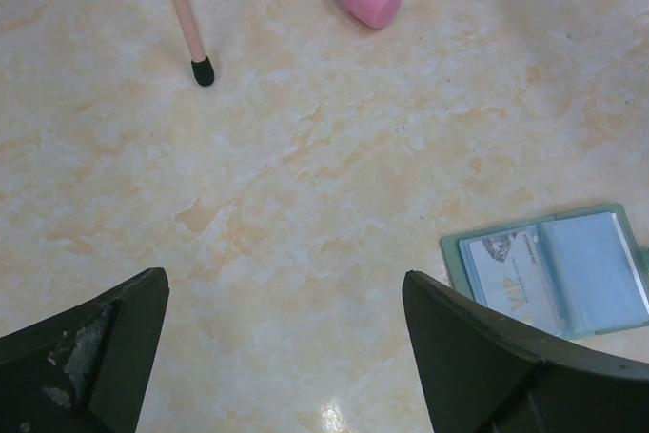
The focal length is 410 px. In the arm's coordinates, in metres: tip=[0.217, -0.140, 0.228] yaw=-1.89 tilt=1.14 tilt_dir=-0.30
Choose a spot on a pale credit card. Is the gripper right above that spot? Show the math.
Pale credit card: pixel (508, 268)
Going straight down, the gripper lands at: (294, 317)
Offset right in the picture ≈ 0.182 m
Offset up in the picture ≈ 0.039 m
Picture right, in the arm's axes = (cos(yaw), sin(yaw)) = (cos(-1.89), sin(-1.89)) = (-0.314, -0.949)
Picture up, in the arm's axes = (-sin(yaw), cos(yaw)) = (0.949, -0.314)
Move = offset right × picture right + offset up × picture up = 0.182 × (-0.314, -0.949) + 0.039 × (0.949, -0.314) = (-0.020, -0.185) m
New position = tip + move = (0.217, -0.140) + (-0.020, -0.185) = (0.197, -0.325) m
Distance to move = √((-0.020)² + (-0.185)²) = 0.186 m
Lined up (within 0.02 m)? 0.186 ≥ 0.02, so no
